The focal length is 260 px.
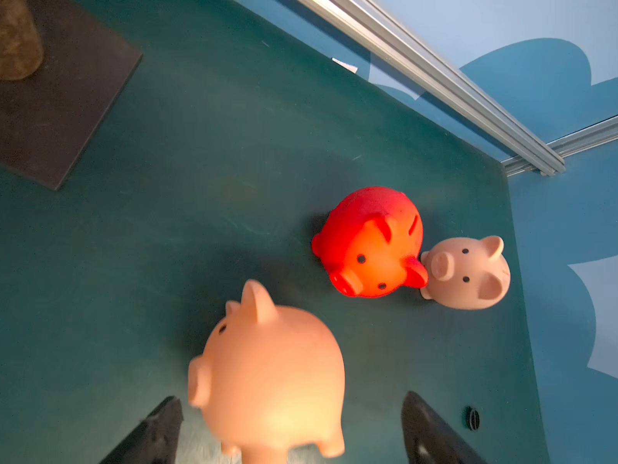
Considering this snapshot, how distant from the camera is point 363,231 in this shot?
249 millimetres

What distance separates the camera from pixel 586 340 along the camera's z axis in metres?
0.577

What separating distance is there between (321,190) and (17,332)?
296 mm

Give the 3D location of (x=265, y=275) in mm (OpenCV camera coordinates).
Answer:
(-47, 44, 269)

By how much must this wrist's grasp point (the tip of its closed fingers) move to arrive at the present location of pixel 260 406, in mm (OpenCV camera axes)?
(-25, 50, 66)

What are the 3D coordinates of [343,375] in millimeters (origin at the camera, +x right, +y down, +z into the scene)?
(26, 106, 202)

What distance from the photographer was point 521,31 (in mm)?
395

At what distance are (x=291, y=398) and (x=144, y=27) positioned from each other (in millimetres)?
327

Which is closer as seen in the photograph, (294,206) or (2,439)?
(2,439)

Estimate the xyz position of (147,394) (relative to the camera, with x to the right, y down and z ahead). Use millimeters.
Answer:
(-129, 122, 193)

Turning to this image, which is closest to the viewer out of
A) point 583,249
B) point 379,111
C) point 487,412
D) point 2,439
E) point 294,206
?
point 2,439

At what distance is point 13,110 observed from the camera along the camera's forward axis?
17.5 cm

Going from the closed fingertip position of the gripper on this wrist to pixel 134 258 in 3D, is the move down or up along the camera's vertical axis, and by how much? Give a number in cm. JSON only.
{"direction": "up", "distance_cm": 3.4}

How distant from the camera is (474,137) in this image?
1.943ft

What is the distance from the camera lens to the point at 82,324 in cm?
17.8

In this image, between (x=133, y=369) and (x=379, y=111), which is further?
(x=379, y=111)

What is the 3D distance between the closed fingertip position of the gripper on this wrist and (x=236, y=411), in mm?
93

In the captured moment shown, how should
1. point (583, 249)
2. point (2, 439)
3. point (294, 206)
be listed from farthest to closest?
point (583, 249), point (294, 206), point (2, 439)

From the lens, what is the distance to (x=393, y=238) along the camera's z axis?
0.245 metres

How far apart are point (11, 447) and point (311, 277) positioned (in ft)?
0.856

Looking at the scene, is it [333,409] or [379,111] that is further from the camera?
[379,111]

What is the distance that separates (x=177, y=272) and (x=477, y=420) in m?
0.531

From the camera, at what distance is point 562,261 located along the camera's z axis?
0.620 metres

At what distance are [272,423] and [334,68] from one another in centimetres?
40.9

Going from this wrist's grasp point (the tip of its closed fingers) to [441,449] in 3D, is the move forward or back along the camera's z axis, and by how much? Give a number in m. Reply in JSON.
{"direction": "back", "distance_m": 0.025}

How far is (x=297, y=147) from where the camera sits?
32.5 centimetres

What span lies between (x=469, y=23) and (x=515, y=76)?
0.154 m
